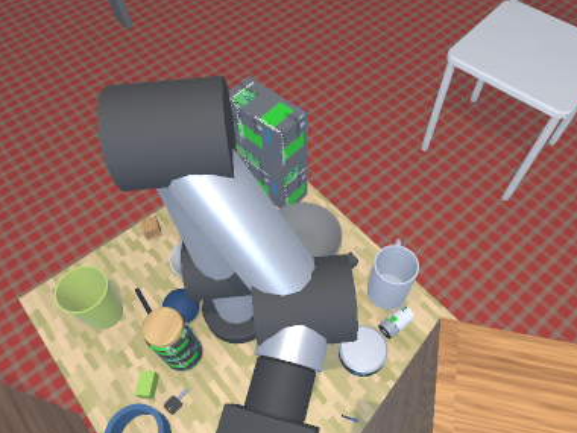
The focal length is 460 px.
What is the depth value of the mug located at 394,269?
approx. 873 millimeters
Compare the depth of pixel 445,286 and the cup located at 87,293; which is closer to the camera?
the cup located at 87,293
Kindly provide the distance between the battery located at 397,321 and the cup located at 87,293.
approx. 572 millimeters
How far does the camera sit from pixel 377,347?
approx. 782 millimeters
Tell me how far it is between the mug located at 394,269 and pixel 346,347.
approx. 184 millimeters
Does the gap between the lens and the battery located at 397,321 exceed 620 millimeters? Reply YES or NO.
YES
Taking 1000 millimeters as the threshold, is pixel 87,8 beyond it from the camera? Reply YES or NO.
YES
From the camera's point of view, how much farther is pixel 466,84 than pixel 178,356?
approx. 1392 millimeters
